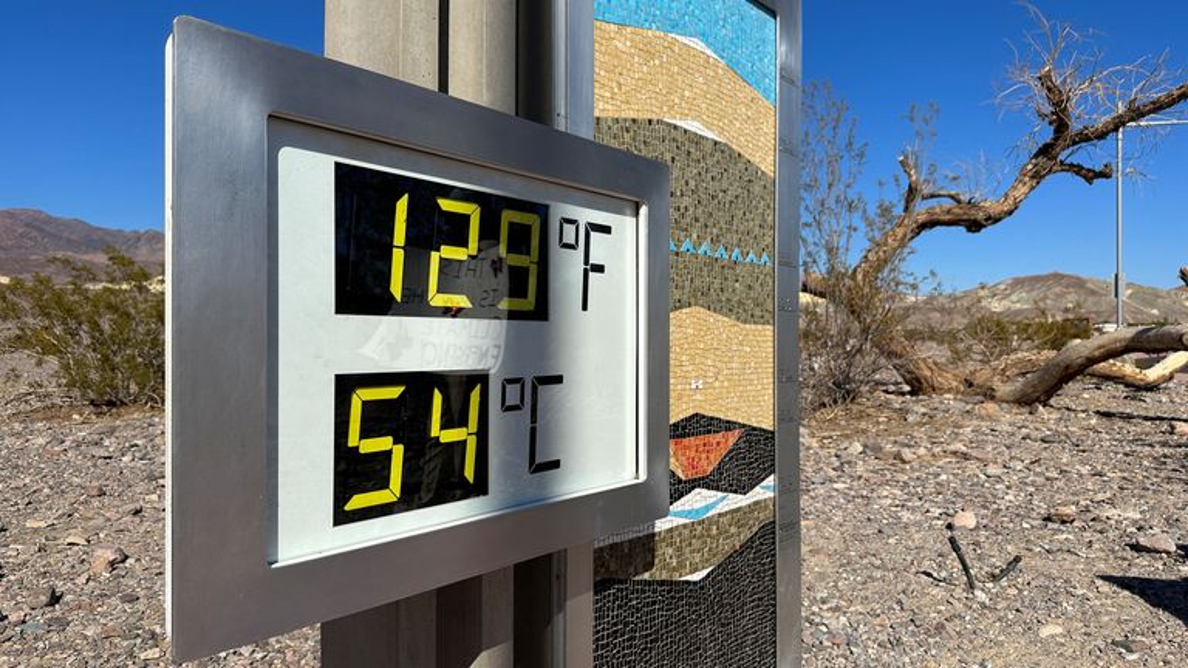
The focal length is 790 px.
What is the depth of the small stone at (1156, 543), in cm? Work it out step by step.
Opposite edges: (1130, 543), (1177, 548)
Real size ≈ 24.2 cm
Size in the image = sqrt((1177 - 1130)^2 + (548 - 543)^2) = 47 px
Depth = focal length * real size / size in the image = 790 * 24.2 / 47 = 406.8 cm
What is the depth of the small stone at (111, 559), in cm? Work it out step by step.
Opposite edges: (90, 558), (127, 558)
Real size ≈ 16.9 cm
Size in the image = 127 - 90 = 37 px
Depth = focal length * real size / size in the image = 790 * 16.9 / 37 = 360.8 cm
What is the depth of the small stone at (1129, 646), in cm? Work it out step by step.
Opposite edges: (1111, 646), (1149, 646)
Real size ≈ 14.1 cm
Size in the image = 1149 - 1111 = 38 px
Depth = focal length * real size / size in the image = 790 * 14.1 / 38 = 293.1 cm
